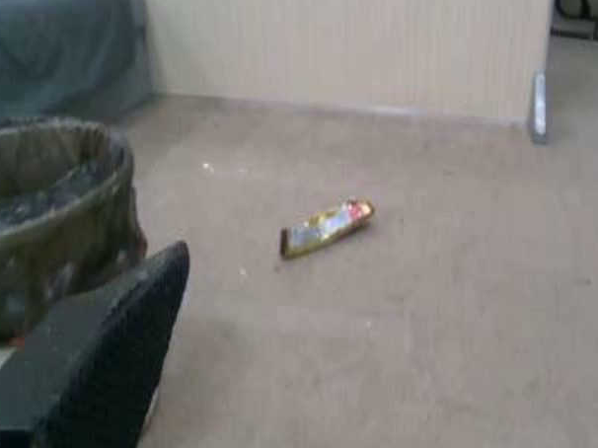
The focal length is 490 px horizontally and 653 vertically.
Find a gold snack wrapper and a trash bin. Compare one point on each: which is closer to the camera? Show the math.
Gold snack wrapper: pixel (337, 222), depth ≈ 96.1 cm
Trash bin: pixel (9, 217), depth ≈ 42.3 cm
Compare the depths: 42.3 < 96.1
Closer: trash bin
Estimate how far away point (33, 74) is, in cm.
111.5
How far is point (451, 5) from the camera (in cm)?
137.4
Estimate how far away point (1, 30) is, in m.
1.033
